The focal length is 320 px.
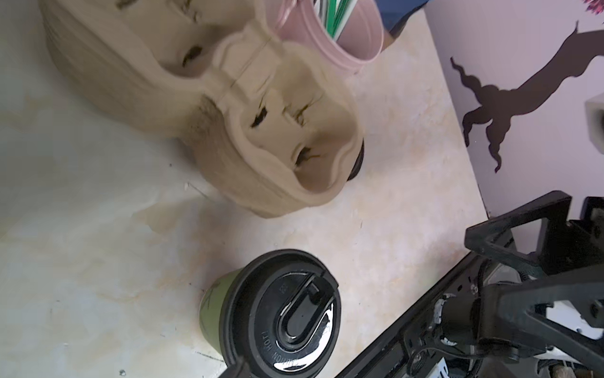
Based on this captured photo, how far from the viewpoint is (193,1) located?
25.7 centimetres

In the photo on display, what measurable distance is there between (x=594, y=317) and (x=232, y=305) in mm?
214

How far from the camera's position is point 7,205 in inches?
10.26

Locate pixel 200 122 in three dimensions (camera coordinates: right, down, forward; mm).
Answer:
(-70, -44, 250)

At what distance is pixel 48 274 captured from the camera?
26.2 cm

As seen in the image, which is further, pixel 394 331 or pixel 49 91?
pixel 394 331

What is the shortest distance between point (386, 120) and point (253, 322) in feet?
1.235

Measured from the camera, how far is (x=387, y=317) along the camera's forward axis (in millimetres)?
411

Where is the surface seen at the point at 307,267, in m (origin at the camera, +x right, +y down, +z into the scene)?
(0.006, 0.051, 0.226)

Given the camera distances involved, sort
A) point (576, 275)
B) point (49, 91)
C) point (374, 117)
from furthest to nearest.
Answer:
point (374, 117) > point (49, 91) > point (576, 275)

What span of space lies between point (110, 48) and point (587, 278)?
0.275m

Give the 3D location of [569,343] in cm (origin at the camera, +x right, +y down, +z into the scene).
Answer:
(14.2, 7.7, 14.3)

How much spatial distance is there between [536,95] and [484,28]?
163mm

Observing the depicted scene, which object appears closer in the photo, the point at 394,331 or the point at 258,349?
the point at 258,349

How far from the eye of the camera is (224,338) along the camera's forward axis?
0.203 metres

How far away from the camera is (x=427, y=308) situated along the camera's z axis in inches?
17.40

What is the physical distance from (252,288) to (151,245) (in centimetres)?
12.8

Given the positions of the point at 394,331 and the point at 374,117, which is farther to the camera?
the point at 374,117

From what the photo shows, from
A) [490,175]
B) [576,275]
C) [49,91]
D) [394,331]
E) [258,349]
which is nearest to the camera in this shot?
[576,275]

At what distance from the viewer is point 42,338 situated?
9.95 inches

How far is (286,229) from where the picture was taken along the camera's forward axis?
1.194ft

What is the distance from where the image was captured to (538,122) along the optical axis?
55.2 cm

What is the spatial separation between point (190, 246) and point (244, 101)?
0.143 m
